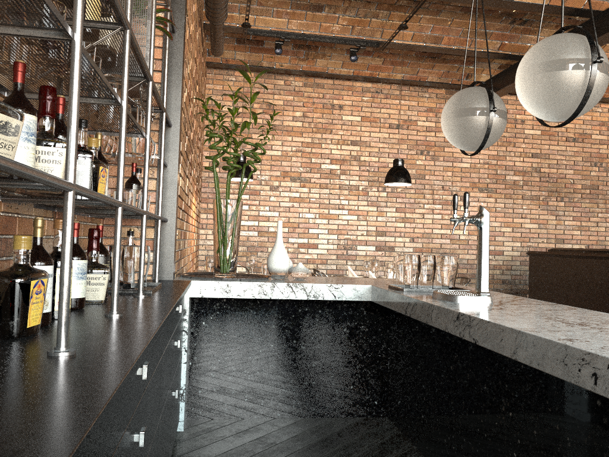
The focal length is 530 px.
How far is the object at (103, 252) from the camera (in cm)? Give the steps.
Edge pixels: (98, 223), (110, 275)
True size: about 21.7 cm
Size in pixels = sqrt((110 - 98)^2 + (275 - 223)^2) = 53 px
Depth = focal length * true size / size in pixels = 530 * 21.7 / 53 = 217.0 cm
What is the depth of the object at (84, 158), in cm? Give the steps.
Edge pixels: (86, 119), (84, 187)
True size: about 23.0 cm
Size in pixels = sqrt((86 - 84)^2 + (187 - 119)^2) = 68 px
Depth = focal length * true size / size in pixels = 530 * 23.0 / 68 = 179.3 cm
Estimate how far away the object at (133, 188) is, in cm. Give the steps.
Edge pixels: (134, 162), (134, 206)
True size: about 24.5 cm
Size in pixels = 206 - 162 = 44 px
Depth = focal length * true size / size in pixels = 530 * 24.5 / 44 = 295.1 cm
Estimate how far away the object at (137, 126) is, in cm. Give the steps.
Edge pixels: (129, 104), (140, 152)
True size: about 22.3 cm
Size in pixels = sqrt((140 - 129)^2 + (152 - 104)^2) = 49 px
Depth = focal length * true size / size in pixels = 530 * 22.3 / 49 = 241.2 cm
